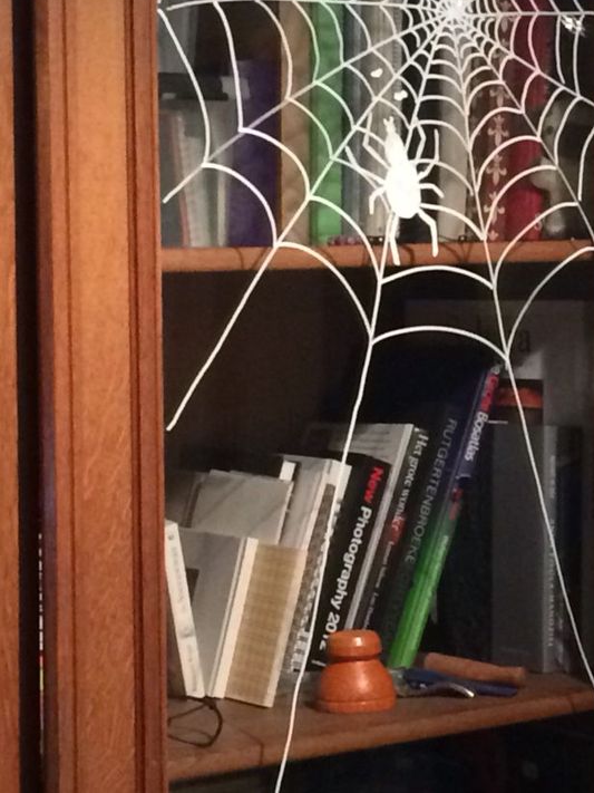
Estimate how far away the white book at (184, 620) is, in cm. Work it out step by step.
Edges: (177, 525), (183, 697)
True span ≈ 12.6 cm
Span in pixels = √((183 - 177)² + (697 - 525)²) = 172 px
Focal length ≈ 1460 px
Depth = focal length · true span / span in pixels = 1460 · 12.6 / 172 = 107.0 cm
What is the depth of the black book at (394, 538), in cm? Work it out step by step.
Edges: (422, 428), (365, 624)
True span ≈ 16.9 cm
Span in pixels = √((422 - 365)² + (624 - 428)²) = 204 px
Depth = focal length · true span / span in pixels = 1460 · 16.9 / 204 = 121.0 cm
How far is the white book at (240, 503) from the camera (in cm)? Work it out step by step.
Edges: (194, 497), (285, 512)
True span ≈ 7.1 cm
Span in pixels = √((285 - 194)² + (512 - 497)²) = 92 px
Depth = focal length · true span / span in pixels = 1460 · 7.1 / 92 = 112.7 cm
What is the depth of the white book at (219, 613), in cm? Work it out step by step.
Edges: (232, 536), (206, 695)
True span ≈ 12.2 cm
Span in pixels = √((232 - 206)² + (695 - 536)²) = 161 px
Depth = focal length · true span / span in pixels = 1460 · 12.2 / 161 = 110.6 cm
